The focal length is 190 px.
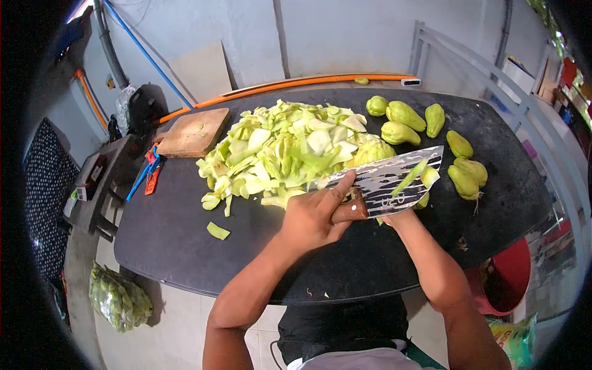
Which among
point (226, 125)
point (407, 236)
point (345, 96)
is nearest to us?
point (407, 236)

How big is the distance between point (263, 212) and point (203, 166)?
0.772 ft

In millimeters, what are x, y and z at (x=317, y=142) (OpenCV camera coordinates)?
(9, -80, 460)

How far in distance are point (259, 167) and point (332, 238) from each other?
26.9cm

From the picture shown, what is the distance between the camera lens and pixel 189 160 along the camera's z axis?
55.4 cm

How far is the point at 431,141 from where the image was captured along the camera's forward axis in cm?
53.6

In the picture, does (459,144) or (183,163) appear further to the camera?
(183,163)

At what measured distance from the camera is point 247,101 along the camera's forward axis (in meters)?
0.772

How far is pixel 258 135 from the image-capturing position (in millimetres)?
525

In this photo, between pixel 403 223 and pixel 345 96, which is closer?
pixel 403 223

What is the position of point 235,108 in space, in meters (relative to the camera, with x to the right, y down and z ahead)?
(-0.340, -0.288, 0.732)

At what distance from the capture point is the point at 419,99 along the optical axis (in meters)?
0.686

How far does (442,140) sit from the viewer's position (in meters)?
0.539

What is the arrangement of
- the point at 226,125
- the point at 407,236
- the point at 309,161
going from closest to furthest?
the point at 407,236, the point at 309,161, the point at 226,125

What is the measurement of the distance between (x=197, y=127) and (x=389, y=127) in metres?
0.666

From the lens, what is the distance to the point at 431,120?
20.89 inches

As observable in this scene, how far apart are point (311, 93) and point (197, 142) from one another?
49.6 cm

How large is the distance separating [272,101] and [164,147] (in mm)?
477

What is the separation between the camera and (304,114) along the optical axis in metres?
0.499

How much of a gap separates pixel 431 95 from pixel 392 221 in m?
0.729

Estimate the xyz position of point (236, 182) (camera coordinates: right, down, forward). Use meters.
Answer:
(-0.196, 0.020, 0.452)

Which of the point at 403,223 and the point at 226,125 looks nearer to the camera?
the point at 403,223

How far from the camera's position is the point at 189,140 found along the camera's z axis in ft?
1.875
